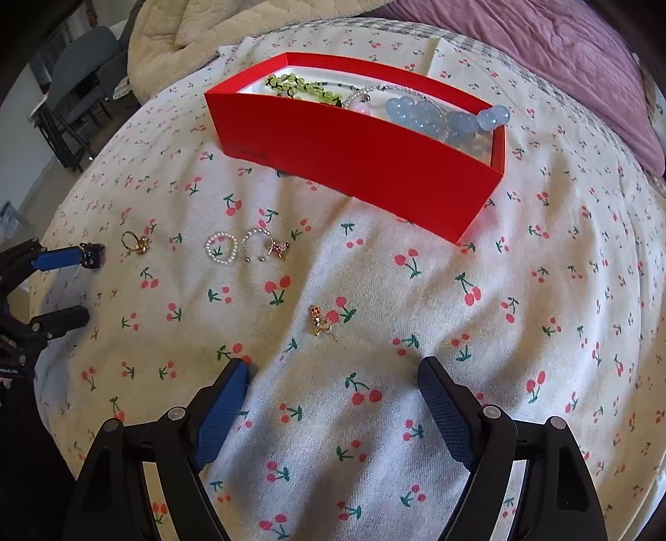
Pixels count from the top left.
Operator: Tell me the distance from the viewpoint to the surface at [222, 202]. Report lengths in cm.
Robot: Roughly 14.8 centimetres.
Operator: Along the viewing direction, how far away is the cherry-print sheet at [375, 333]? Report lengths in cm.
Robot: Approximately 11.7 centimetres.
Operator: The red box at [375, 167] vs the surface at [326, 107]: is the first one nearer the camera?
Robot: no
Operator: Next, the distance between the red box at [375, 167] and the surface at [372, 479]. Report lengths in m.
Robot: The distance is about 0.148 metres.
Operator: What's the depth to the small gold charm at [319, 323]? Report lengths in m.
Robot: 0.120 metres from the camera.
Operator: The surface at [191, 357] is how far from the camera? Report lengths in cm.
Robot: 11.7 centimetres.
